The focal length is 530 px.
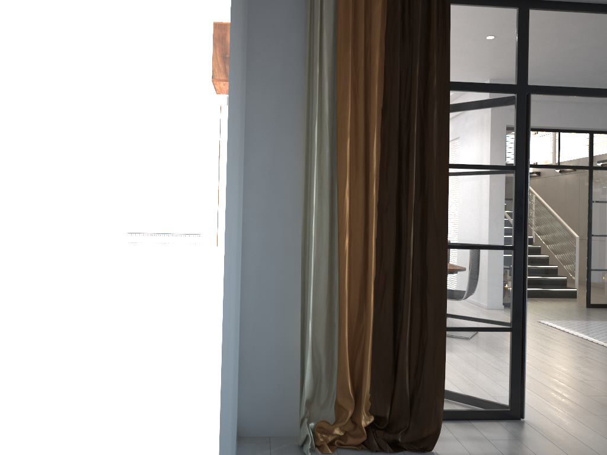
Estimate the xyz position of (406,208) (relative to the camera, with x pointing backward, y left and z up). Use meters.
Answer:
(-3.02, -0.59, 0.03)

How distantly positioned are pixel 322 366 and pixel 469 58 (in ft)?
6.96

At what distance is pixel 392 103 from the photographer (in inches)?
118

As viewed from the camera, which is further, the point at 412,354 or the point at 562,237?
the point at 562,237

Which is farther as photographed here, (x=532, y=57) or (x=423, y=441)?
(x=532, y=57)

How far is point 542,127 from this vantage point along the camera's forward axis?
310 inches

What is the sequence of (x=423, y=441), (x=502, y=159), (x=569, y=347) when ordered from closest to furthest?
(x=423, y=441) < (x=502, y=159) < (x=569, y=347)

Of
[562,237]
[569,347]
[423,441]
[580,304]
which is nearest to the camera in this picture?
[423,441]

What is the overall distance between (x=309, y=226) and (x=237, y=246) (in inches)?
24.7

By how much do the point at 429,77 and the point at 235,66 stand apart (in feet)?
4.86

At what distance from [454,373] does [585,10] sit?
250 centimetres

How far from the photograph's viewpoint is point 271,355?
3.02 metres

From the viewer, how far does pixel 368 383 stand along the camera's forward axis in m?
2.94

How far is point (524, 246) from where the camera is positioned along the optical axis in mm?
3364

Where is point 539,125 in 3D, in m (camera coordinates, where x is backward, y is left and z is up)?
(-7.75, -3.48, 1.31)

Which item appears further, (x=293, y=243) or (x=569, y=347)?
(x=569, y=347)

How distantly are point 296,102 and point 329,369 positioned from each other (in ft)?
5.07

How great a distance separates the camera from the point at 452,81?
3.34 meters

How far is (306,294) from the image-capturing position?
9.82 feet

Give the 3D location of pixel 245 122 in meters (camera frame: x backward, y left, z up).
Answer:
(-3.02, 0.33, 0.52)

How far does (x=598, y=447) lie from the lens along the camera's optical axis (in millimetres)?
2972

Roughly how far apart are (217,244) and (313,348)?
2584 mm

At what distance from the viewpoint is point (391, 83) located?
9.85 ft
